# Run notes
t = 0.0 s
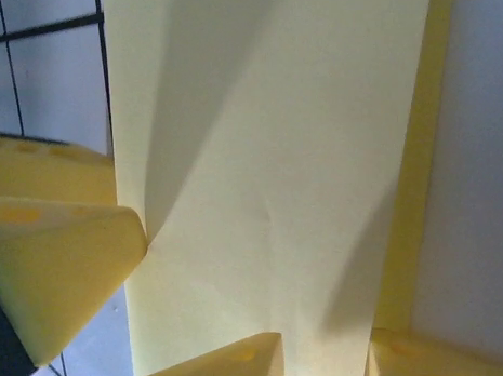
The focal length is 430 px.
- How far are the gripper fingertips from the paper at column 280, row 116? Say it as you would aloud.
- Two inches
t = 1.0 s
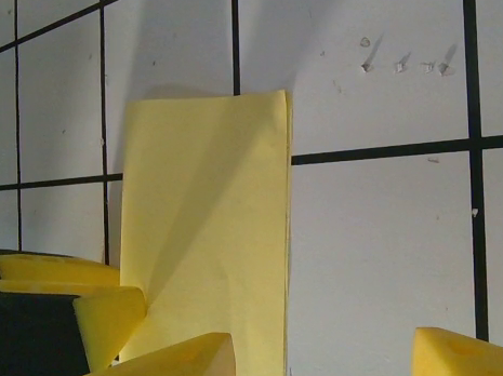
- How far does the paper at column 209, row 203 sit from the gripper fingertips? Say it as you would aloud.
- Five inches
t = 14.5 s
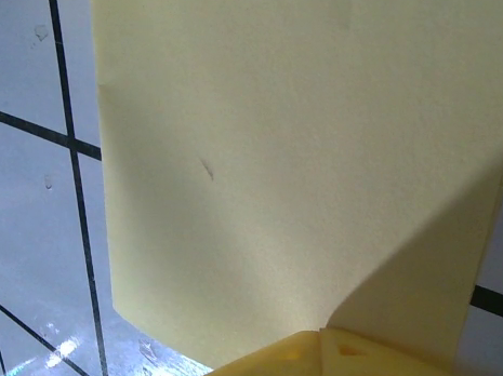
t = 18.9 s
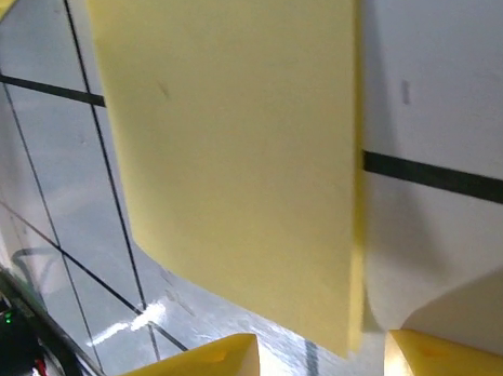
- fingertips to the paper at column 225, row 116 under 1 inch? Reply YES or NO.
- NO
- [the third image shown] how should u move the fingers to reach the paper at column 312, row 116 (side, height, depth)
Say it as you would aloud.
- Zero inches to the left, two inches up, zero inches forward
